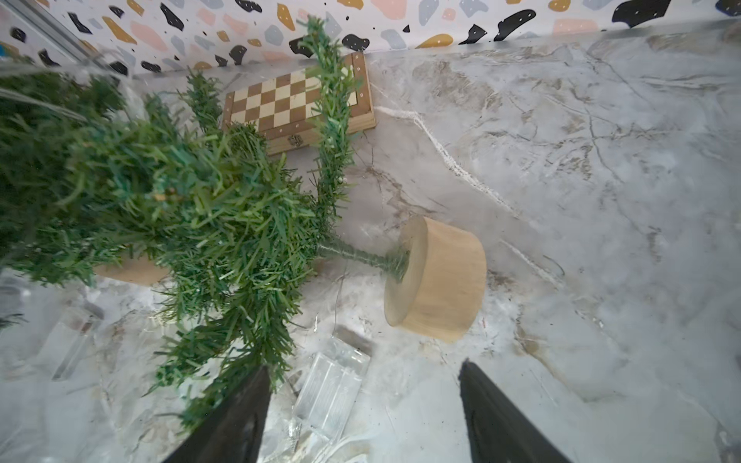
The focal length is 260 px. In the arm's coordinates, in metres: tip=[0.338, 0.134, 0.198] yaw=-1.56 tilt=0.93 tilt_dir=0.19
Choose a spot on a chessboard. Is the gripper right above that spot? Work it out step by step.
Chessboard: pixel (288, 100)
Going straight down, the gripper lands at: (409, 368)
Error right in the image ≈ -0.157 m
Error up in the image ≈ 0.341 m
Image right, in the arm's axes = (cos(yaw), sin(yaw)) = (cos(-1.56), sin(-1.56)) = (0.011, -1.000)
Image up, in the arm's axes = (-sin(yaw), cos(yaw)) = (1.000, 0.011)
Move = error right * image right + error up * image up = -0.157 * (0.011, -1.000) + 0.341 * (1.000, 0.011) = (0.339, 0.161) m
Target = tip + move = (0.338, 0.134) + (0.339, 0.161) = (0.677, 0.295) m
Length of the move = sqrt(0.339^2 + 0.161^2) = 0.375 m
Lined up (within 0.02 m)? 0.375 >= 0.02, so no
